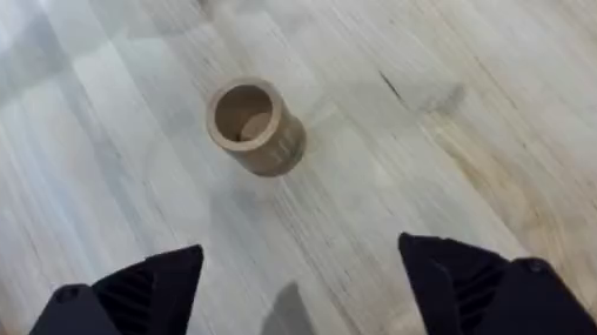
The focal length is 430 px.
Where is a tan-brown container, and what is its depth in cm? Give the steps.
Pixel: (241, 124)
Edges: (219, 90), (294, 165)
Apparent size = sqrt((294 - 219)^2 + (165 - 90)^2) = 106 px
True size: about 8.2 cm
Distance = focal length * true size / apparent size = 430 * 8.2 / 106 = 33.3 cm
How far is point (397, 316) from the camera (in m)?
0.313
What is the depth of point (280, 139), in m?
0.314
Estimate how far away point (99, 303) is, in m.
0.134
